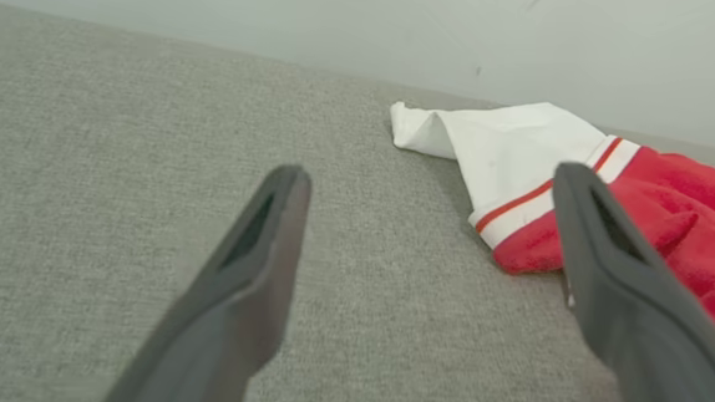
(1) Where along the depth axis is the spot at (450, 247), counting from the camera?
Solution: 9.6 in
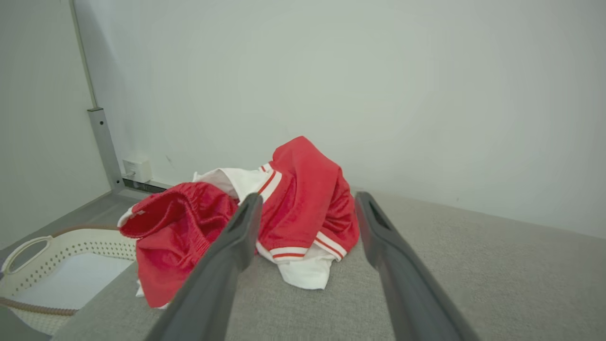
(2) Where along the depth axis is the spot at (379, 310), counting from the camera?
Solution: 8.5 in
